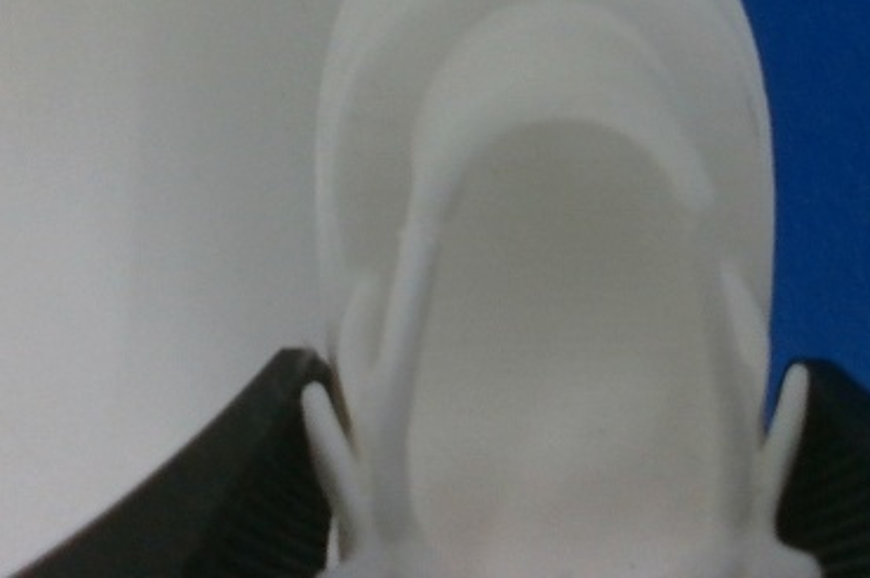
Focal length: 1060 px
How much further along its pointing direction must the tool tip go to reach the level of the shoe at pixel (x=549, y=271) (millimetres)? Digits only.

14

